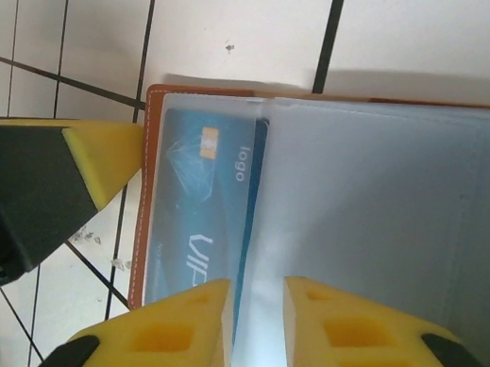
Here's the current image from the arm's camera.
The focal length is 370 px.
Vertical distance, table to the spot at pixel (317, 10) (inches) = 0.0
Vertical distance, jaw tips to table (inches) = 1.1
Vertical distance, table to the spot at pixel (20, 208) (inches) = 2.1
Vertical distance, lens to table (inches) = 3.9
